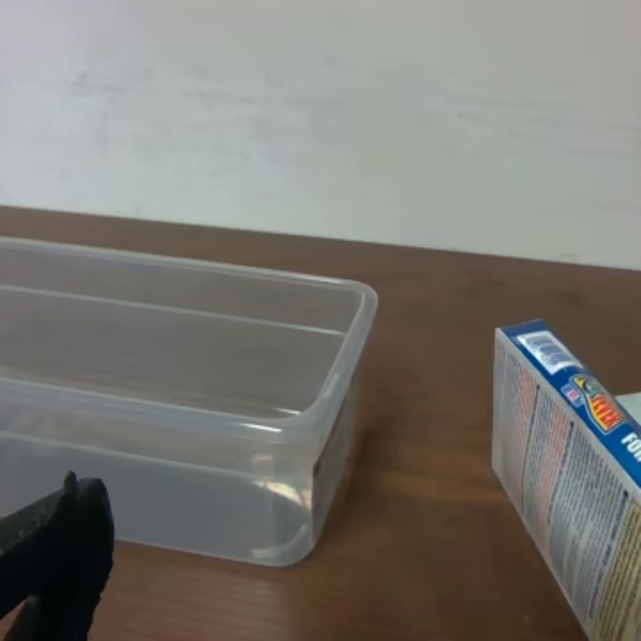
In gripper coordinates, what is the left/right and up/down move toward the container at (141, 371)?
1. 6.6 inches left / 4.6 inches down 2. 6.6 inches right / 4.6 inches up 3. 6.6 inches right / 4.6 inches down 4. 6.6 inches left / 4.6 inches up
1
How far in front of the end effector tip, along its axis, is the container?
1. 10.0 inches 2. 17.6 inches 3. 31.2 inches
1
